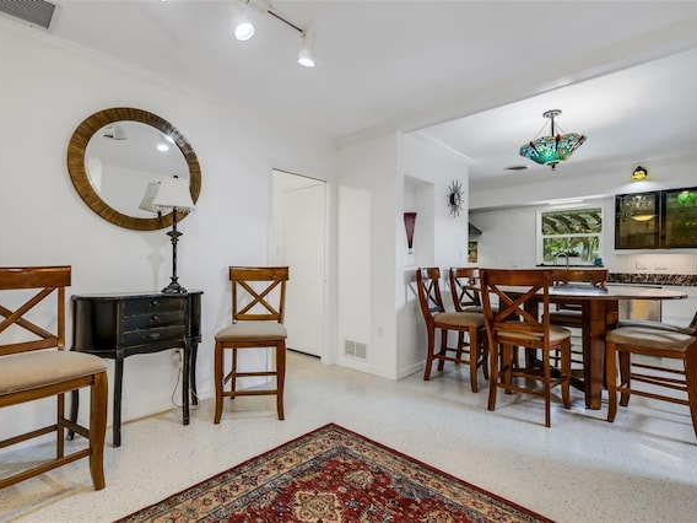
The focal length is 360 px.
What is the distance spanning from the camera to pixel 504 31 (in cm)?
222

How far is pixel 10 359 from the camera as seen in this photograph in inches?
65.6

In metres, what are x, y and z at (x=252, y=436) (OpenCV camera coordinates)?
(-0.62, 1.13, 2.32)

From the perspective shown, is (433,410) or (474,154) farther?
(474,154)

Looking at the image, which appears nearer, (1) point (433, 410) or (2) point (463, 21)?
(2) point (463, 21)

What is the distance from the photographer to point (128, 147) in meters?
2.52

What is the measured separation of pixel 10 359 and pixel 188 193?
53.0 inches

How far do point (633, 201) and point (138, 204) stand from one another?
19.2 ft

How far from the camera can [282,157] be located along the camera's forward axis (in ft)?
11.6

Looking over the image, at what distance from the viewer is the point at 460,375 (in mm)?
3709

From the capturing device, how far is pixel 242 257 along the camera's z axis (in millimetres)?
3184

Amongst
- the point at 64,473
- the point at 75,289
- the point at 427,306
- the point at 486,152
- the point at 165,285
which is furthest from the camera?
the point at 486,152

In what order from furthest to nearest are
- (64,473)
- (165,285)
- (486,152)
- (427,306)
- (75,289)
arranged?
(486,152), (427,306), (165,285), (75,289), (64,473)

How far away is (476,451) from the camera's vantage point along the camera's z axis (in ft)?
7.19

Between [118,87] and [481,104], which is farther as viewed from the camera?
[481,104]

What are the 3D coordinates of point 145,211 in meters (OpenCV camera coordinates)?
(-1.47, -0.36, 2.58)

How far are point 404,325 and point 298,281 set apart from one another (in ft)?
4.79

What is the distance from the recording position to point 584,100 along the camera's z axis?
10.3 feet

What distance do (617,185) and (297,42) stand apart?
4.86 meters

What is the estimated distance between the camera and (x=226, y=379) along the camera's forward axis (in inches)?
113

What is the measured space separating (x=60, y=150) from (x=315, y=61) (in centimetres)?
175

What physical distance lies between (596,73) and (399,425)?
2753 millimetres

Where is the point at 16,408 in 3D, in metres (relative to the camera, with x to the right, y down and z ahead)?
(-1.95, 0.86, 2.06)
